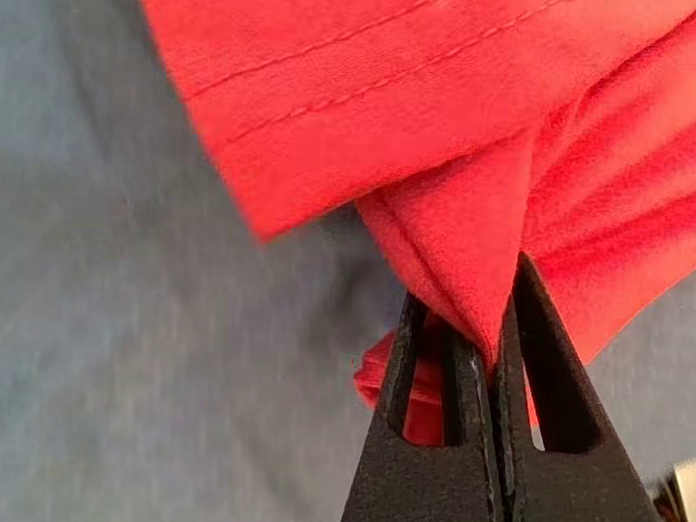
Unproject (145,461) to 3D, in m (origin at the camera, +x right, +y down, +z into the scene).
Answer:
(-0.042, 0.042, 0.136)

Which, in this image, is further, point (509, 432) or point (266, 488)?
point (266, 488)

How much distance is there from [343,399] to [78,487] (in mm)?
57

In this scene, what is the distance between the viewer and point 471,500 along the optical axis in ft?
0.250

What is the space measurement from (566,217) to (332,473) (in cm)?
8.1

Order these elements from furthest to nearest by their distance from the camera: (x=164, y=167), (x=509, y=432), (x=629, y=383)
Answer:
(x=629, y=383) → (x=164, y=167) → (x=509, y=432)

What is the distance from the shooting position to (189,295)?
0.424 feet

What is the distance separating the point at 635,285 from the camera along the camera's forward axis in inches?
5.62

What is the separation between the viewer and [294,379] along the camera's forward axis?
13.9 centimetres

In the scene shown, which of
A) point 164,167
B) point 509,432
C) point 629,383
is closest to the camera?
point 509,432

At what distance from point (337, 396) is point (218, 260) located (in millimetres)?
41

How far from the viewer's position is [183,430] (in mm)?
136

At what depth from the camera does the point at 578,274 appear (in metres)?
0.141

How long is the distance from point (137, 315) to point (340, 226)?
0.044 metres

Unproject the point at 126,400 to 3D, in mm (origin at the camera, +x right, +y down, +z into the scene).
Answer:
(-44, 28, 132)

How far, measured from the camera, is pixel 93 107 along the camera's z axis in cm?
11.8

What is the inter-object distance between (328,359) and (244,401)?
2.0 cm

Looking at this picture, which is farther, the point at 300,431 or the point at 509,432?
the point at 300,431

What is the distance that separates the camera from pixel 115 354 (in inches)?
5.07

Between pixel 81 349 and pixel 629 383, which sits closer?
pixel 81 349

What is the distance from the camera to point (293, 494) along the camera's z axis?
14.9 centimetres

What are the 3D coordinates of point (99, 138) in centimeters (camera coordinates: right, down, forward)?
(-4.5, -2.2, 12.0)
